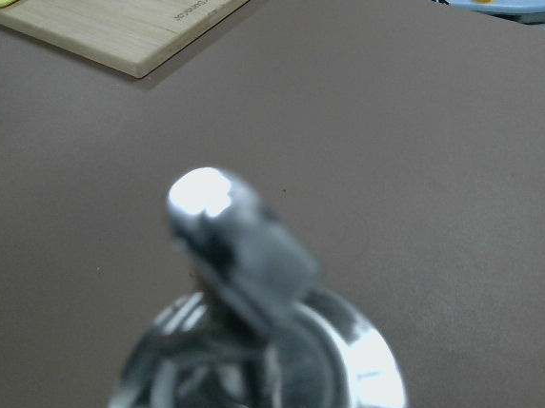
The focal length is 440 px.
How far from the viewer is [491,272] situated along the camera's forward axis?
0.279 meters

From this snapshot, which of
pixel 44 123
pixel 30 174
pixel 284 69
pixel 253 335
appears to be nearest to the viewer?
pixel 253 335

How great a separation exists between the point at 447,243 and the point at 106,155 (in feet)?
0.874

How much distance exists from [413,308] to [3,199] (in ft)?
0.984

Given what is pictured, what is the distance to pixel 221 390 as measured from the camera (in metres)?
0.197

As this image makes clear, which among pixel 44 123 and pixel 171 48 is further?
pixel 171 48

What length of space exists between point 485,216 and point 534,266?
0.045m

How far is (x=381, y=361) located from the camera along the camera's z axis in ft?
0.781

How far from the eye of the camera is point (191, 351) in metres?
0.201

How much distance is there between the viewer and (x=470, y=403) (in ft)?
0.747

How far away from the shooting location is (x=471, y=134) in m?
0.364

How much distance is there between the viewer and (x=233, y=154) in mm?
354

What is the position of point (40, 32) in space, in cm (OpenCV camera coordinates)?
(-24.7, -18.3, 46.7)

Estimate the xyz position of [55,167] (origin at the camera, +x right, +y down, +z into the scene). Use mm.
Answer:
(-172, -29, 348)

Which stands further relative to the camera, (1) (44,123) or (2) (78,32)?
(2) (78,32)

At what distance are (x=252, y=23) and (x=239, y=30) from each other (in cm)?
2.0

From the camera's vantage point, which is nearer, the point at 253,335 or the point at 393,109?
the point at 253,335

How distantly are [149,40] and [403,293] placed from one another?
1.124 feet

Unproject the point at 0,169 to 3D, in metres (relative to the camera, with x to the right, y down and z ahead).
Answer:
(-0.217, -0.027, 0.347)

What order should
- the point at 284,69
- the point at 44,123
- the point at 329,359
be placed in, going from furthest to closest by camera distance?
the point at 284,69 → the point at 44,123 → the point at 329,359

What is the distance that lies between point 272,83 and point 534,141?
0.227 metres

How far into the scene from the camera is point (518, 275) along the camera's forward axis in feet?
0.910

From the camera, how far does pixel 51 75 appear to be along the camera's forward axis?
0.431m
